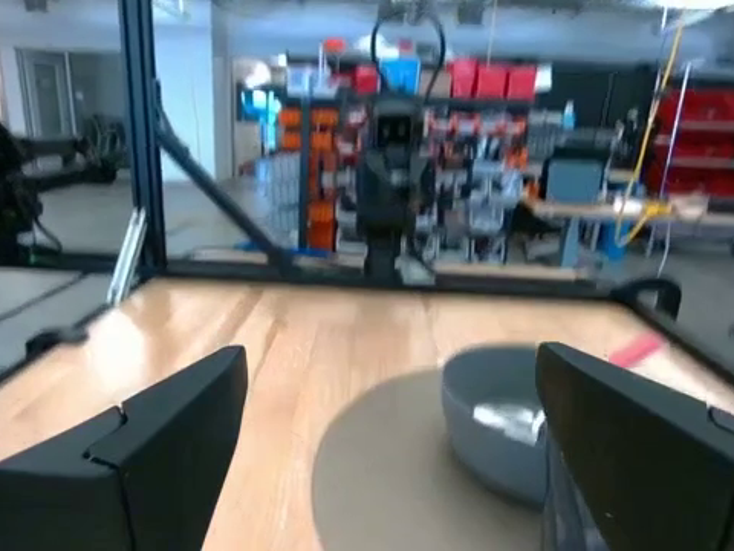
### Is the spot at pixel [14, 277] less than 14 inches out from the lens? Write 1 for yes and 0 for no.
0

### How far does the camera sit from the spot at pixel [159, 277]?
Approximately 30.4 inches

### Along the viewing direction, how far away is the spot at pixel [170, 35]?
Approximately 194.0 inches

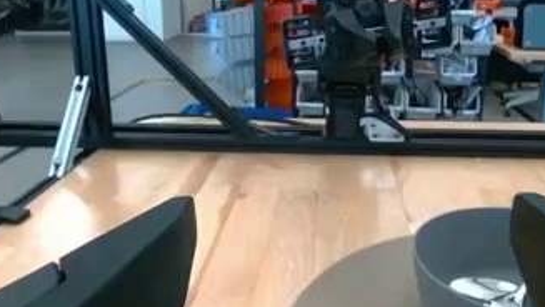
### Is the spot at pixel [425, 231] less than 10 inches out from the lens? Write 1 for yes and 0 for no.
0

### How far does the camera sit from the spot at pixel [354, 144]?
Approximately 29.9 inches

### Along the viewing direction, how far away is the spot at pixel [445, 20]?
Approximately 22.4 inches

